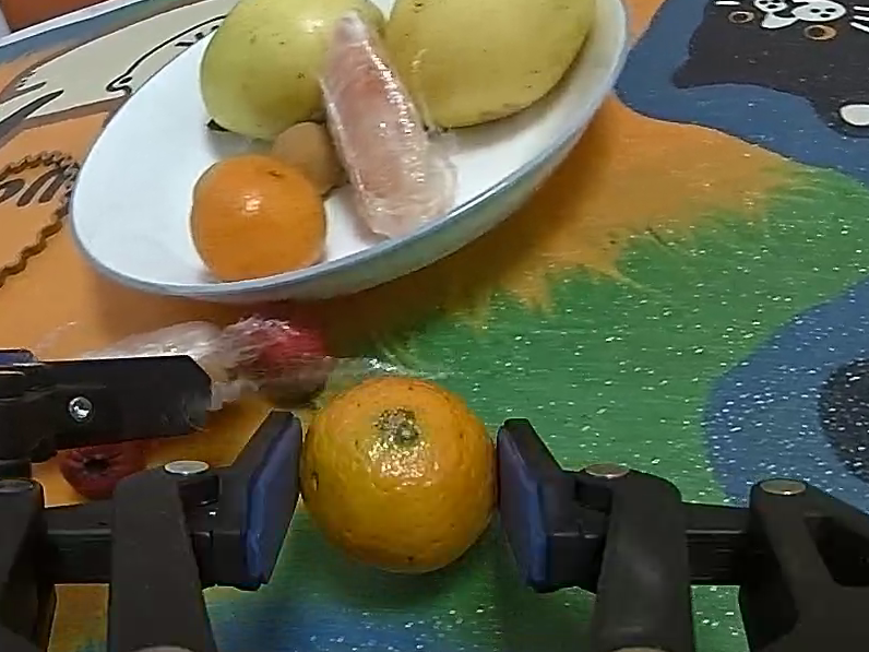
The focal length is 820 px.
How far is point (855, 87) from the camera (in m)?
0.25
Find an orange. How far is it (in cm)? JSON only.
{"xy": [394, 460], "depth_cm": 12.8}
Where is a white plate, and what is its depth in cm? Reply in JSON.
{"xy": [158, 144], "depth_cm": 32.0}
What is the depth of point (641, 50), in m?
0.31
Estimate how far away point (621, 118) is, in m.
0.28
